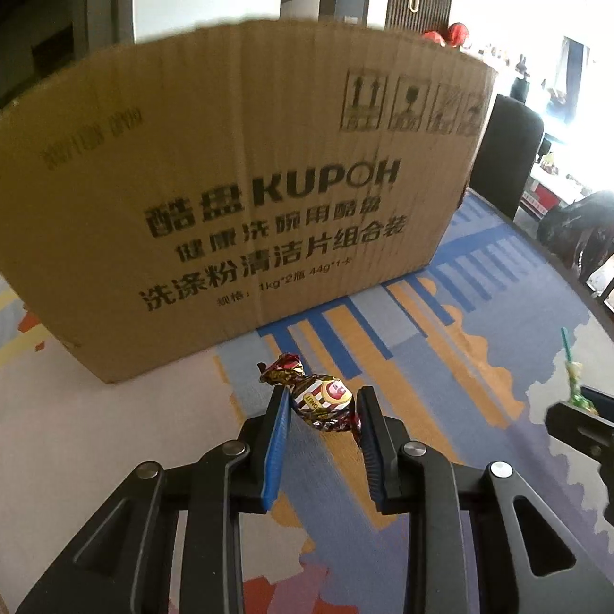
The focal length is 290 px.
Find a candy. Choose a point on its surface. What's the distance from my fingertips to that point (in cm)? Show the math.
Where the fingertips would meet: pixel (322, 397), depth ≈ 13.1 cm
Candy: pixel (320, 399), depth ≈ 11.5 cm
Forward = object depth - fingertip depth = 11.5 - 13.1 = -1.6 cm
Right of the fingertips ≈ -0.1 cm
Down from the fingertips ≈ -0.3 cm
Distance = √(forward² + right² + down²) = √((-1.6)² + (-0.1)² + (-0.3)²) = 1.6 cm
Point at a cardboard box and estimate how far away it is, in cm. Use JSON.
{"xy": [175, 195], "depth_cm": 7.8}
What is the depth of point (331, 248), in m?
0.137
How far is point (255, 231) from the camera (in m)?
0.107
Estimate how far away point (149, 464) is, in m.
0.067
